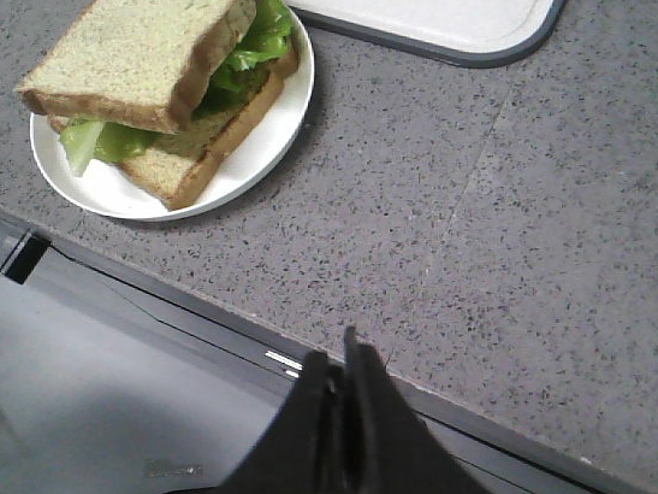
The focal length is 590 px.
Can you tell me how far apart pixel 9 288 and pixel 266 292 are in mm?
1266

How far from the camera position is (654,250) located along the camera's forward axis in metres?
0.298

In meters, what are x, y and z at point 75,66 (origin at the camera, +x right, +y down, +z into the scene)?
(-0.142, -0.101, 0.332)

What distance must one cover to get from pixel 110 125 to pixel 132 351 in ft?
3.334

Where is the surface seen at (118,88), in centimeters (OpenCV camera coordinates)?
(-11.0, -8.2, 30.9)

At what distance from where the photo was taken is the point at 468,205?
32.6 cm

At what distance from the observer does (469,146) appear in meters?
0.341

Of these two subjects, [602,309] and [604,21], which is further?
[604,21]

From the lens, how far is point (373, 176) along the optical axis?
1.126ft

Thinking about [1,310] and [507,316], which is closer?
[507,316]

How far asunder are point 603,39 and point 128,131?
288mm

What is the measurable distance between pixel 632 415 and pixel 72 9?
0.454 metres

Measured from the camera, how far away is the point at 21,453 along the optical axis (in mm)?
1214

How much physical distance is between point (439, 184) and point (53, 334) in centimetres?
120.3

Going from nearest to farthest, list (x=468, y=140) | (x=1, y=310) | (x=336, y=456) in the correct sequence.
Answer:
1. (x=336, y=456)
2. (x=468, y=140)
3. (x=1, y=310)

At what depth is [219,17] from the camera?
31.7cm

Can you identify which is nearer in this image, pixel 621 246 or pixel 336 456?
pixel 336 456

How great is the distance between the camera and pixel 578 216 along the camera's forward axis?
1.025 ft

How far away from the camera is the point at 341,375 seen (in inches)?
4.02

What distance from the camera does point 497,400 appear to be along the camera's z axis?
11.07 inches

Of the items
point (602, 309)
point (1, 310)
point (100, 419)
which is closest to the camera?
point (602, 309)

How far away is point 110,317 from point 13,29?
0.944m

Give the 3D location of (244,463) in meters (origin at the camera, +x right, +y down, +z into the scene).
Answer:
(-0.011, 0.028, 0.077)
